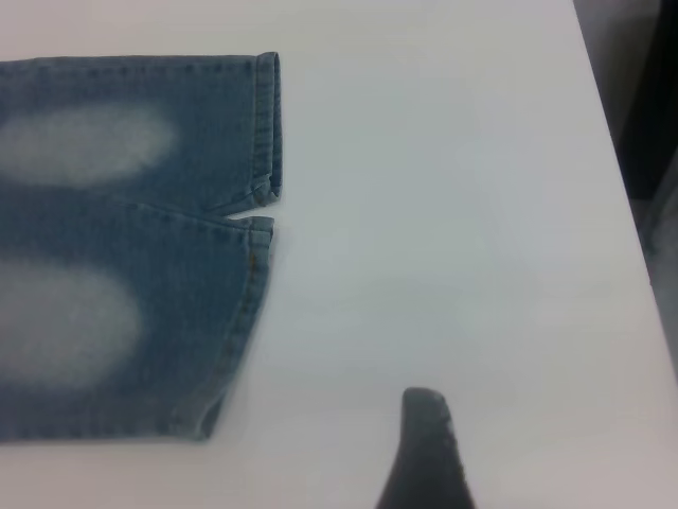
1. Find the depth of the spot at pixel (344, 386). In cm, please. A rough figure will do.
About 42 cm
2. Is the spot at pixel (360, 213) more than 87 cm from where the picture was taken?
No
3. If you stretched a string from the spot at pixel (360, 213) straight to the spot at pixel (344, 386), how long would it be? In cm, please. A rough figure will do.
About 14 cm
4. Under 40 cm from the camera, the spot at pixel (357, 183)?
No
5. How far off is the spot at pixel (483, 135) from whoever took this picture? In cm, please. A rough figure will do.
About 53 cm
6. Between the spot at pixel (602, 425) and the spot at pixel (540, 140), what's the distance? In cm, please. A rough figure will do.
About 23 cm
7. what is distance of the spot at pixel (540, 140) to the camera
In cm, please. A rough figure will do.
About 52 cm
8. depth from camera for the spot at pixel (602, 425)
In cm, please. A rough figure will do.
About 40 cm
